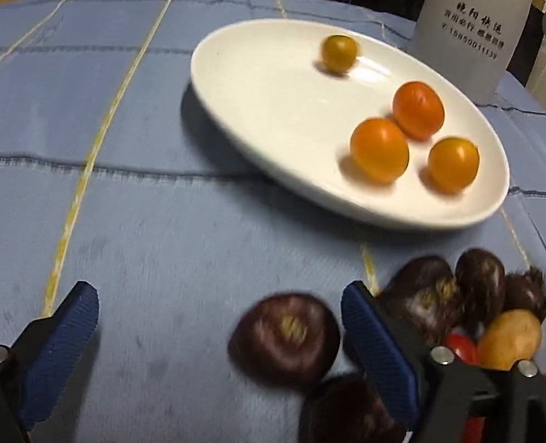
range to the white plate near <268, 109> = 23 cm.
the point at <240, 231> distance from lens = 17 cm.
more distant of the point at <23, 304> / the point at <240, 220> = The point at <240, 220>.
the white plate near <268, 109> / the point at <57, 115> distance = 15 cm.
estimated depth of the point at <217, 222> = 17 cm.
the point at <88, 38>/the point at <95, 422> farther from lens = The point at <88, 38>.
